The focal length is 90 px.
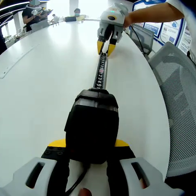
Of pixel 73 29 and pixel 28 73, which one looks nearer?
pixel 28 73

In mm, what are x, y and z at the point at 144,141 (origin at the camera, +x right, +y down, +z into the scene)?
(97, 89, 143)

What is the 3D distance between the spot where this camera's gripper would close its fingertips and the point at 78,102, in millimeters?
75

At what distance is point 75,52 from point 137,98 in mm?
269

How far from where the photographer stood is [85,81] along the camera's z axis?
0.209 m

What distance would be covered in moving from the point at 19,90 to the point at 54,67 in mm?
127

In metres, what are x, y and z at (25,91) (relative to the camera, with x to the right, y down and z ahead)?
(-0.190, -0.018, 0.169)

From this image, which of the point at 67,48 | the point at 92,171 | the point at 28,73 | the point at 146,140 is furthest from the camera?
the point at 67,48

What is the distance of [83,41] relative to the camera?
1.198ft

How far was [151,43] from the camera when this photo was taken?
1.078 metres

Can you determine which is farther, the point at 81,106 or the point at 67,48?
the point at 67,48

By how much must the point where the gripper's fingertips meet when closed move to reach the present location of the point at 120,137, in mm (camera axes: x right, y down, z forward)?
(48, 12, 31)

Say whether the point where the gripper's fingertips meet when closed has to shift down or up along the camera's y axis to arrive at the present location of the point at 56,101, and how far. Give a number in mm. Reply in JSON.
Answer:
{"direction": "up", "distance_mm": 52}

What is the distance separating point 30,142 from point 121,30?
40.6 centimetres

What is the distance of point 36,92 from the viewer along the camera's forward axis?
0.172 metres

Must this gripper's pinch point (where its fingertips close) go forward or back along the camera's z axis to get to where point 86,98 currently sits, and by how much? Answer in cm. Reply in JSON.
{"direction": "back", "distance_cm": 4.3}

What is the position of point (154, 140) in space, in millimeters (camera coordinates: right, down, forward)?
(127, 92, 145)

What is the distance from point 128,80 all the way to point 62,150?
0.225 metres

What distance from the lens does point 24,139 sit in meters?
0.109

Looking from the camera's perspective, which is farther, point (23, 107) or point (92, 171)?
point (23, 107)

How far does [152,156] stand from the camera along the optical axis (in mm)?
124

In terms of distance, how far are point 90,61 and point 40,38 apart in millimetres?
571

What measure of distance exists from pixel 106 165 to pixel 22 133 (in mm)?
172

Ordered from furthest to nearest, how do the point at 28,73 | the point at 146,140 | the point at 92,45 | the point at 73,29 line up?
1. the point at 73,29
2. the point at 92,45
3. the point at 28,73
4. the point at 146,140

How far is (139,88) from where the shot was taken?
0.220 metres

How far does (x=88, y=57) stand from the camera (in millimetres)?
273

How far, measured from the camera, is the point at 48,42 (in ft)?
1.183
